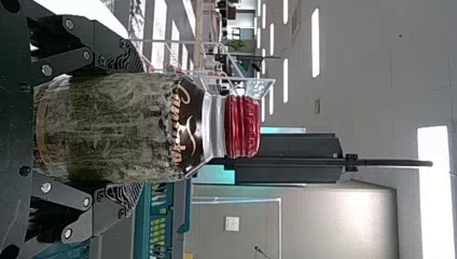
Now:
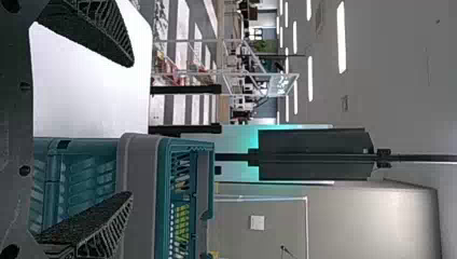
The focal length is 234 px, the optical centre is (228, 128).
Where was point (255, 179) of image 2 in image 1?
[231, 182]
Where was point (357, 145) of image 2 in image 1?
[327, 149]
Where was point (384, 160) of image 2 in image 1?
[351, 164]
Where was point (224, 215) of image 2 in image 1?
[199, 217]
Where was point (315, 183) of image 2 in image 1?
[287, 185]
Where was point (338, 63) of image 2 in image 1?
[312, 67]
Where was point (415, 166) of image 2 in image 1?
[378, 168]
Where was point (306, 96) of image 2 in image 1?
[281, 97]
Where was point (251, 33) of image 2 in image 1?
[229, 33]
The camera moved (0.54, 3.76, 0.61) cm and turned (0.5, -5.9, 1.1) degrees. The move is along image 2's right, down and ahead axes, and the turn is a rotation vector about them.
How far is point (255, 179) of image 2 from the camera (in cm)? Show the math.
Same point in image 1: (231, 182)
Lens distortion: small
Corrected for the turn = (231, 182) rotated by (-0.5, 5.9, -1.1) degrees = (256, 184)
Disparity in y = 184 - 179 = 5 px, too small to triangulate
Depth by eye: about 222.8 cm
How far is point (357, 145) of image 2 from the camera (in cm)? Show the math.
Same point in image 1: (327, 149)
Lens distortion: small
Corrected for the turn = (327, 149) rotated by (-0.5, 5.9, -1.1) degrees = (357, 150)
Disparity in y = 150 - 145 = 5 px, too small to triangulate
Depth by eye: about 144.7 cm
